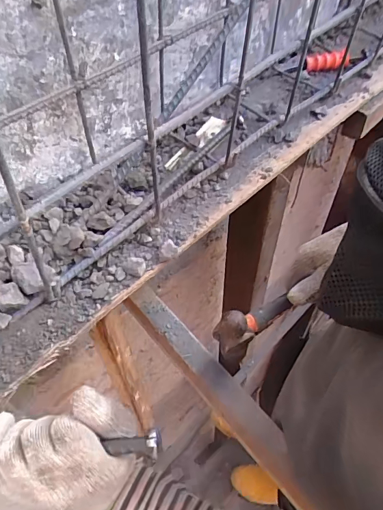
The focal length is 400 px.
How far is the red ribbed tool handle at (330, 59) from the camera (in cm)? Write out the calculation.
Edges: (304, 65), (350, 58)
Actual span ≈ 9.2 cm
Span in the image = √((350 − 304)² + (65 − 58)²) = 47 px
Depth = focal length × actual span ÷ span in the image = 400 × 9.2 ÷ 47 = 78.3 cm
